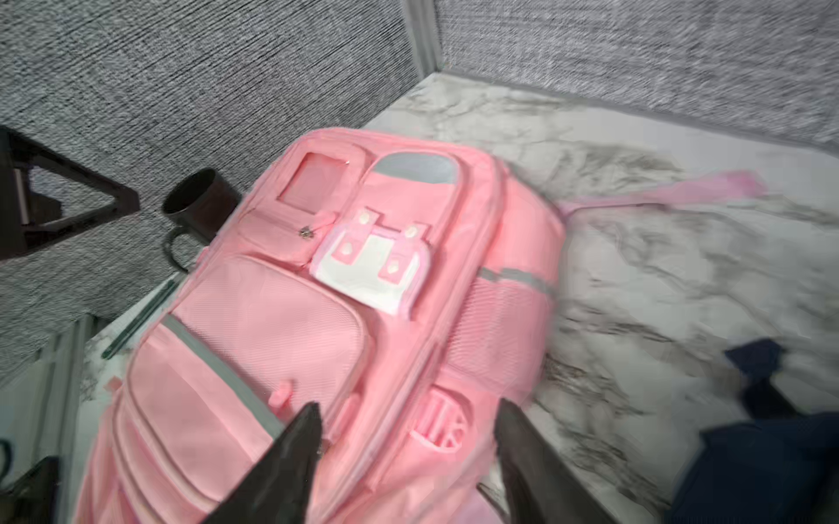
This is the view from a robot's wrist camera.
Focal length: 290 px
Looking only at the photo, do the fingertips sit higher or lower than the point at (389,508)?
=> higher
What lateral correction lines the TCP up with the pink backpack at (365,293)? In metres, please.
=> 0.037 m to the left
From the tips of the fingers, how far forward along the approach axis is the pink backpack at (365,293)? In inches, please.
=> approximately 5.2 in
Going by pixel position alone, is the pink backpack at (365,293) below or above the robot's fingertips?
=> above
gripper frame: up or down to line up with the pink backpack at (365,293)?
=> down
